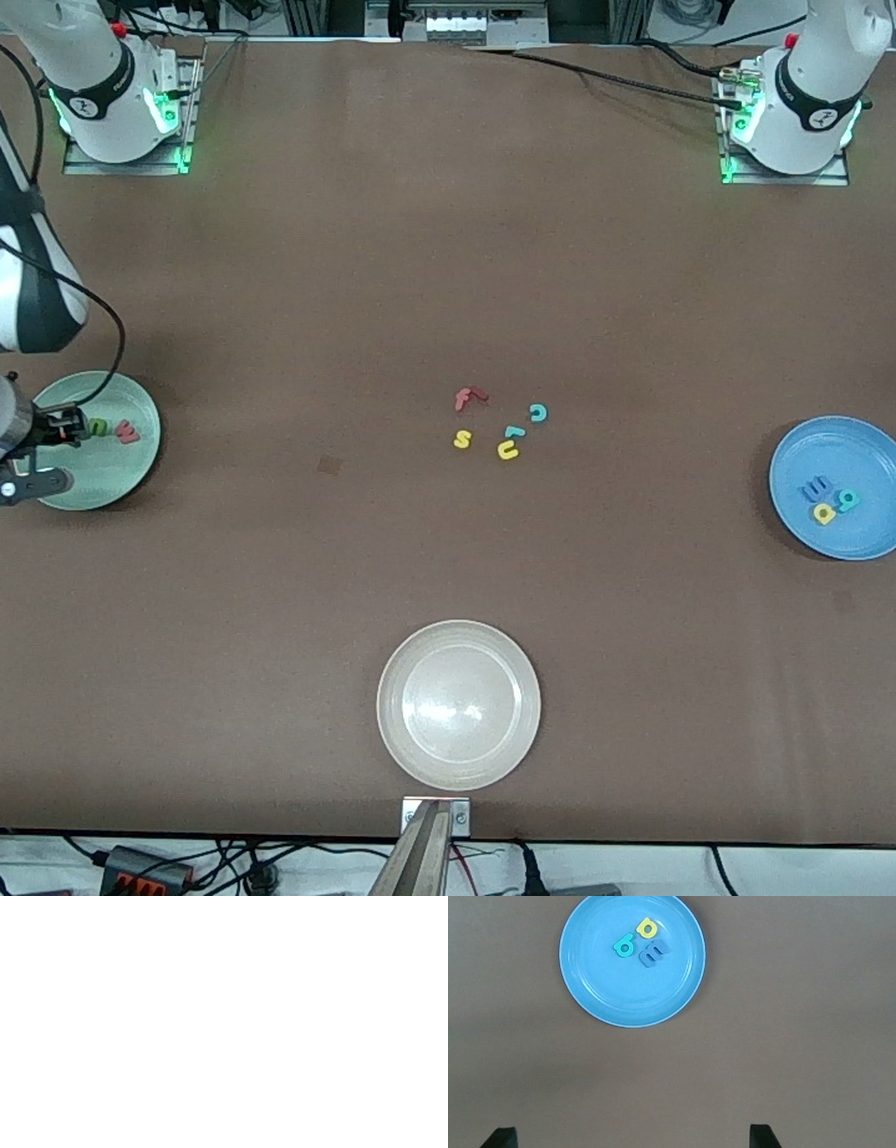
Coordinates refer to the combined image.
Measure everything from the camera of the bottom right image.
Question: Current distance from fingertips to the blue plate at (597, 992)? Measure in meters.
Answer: 0.403

